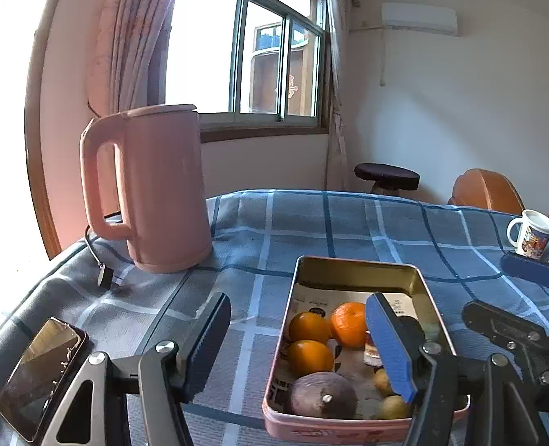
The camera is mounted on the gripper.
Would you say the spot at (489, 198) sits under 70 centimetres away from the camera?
no

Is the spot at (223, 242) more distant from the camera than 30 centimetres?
yes

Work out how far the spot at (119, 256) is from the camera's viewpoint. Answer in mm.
348 millimetres, roughly.

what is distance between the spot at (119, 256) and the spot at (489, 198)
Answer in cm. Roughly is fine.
161 centimetres or so.

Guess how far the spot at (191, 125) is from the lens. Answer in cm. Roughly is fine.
Looks like 31 centimetres.

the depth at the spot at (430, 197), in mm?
2266 millimetres from the camera.

